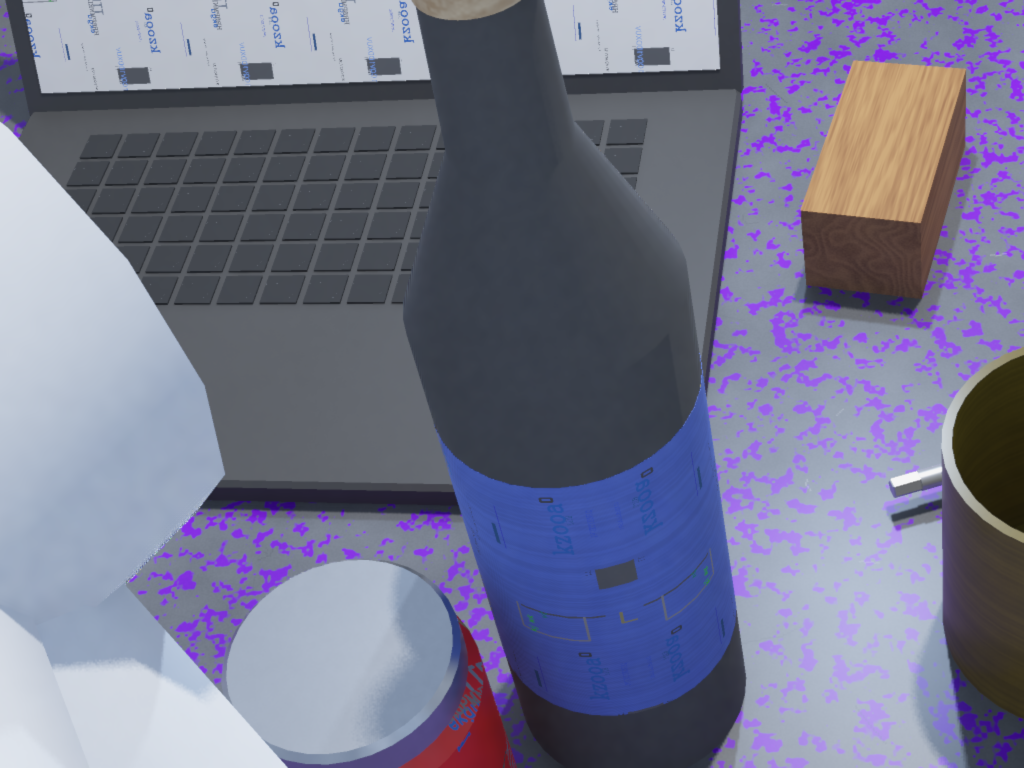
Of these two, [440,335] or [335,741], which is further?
[335,741]

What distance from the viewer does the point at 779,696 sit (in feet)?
1.98

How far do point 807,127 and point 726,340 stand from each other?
0.13 meters

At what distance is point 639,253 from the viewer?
0.46m

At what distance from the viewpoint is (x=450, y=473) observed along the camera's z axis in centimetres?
51.6

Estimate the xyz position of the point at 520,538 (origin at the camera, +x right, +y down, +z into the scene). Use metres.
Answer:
(0.002, 0.042, 0.505)

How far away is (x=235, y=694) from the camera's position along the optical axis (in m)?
0.52

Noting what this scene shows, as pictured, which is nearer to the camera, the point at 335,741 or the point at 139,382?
the point at 139,382

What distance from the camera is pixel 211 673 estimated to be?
25.59 inches

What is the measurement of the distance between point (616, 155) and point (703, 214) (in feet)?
0.18

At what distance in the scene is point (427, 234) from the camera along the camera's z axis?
1.516 feet

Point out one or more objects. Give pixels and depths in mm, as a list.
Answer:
- jar (364, 673): 517 mm

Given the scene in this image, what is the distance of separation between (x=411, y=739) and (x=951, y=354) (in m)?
0.29

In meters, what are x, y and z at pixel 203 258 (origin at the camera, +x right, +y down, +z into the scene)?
(-0.132, -0.054, 0.784)

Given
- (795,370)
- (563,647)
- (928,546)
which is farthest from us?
(795,370)

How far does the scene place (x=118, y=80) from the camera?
0.86 meters

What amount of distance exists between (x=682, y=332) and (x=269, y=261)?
1.113 feet

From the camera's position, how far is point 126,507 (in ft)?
0.89
